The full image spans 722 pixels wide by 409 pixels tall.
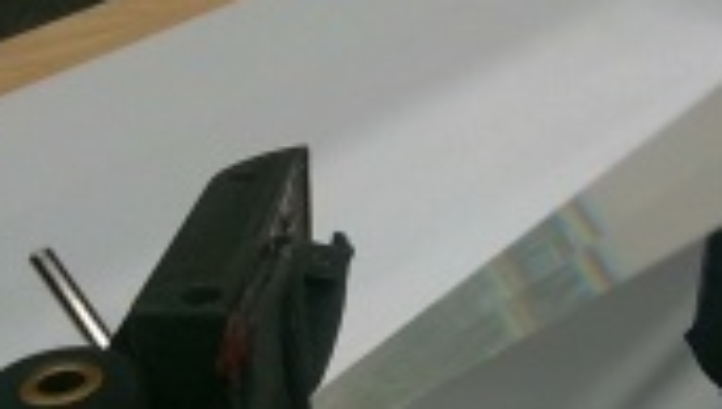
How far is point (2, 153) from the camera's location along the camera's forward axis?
33.7 centimetres

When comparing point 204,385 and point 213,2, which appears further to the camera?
point 213,2

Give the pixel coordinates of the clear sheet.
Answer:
(711,170)

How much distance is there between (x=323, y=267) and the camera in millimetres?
104

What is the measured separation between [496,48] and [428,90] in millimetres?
41

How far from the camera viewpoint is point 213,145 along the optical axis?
0.33 metres

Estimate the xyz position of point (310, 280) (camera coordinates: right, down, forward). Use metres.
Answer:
(-0.005, 0.008, 0.100)

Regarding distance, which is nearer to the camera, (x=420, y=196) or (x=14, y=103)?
(x=420, y=196)

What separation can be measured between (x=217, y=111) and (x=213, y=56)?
41 mm

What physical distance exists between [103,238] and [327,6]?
16.4cm

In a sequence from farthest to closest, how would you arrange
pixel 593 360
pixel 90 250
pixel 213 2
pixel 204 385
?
pixel 213 2 → pixel 90 250 → pixel 593 360 → pixel 204 385

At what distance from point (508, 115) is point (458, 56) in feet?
0.15

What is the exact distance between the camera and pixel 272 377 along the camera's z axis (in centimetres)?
8.8

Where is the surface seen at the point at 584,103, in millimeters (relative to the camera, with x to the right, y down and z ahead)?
(84, -38, 340)

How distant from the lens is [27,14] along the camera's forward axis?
5.935 feet

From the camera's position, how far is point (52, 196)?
0.32 m

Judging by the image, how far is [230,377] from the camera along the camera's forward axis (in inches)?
3.09

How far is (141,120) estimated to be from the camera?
348 mm
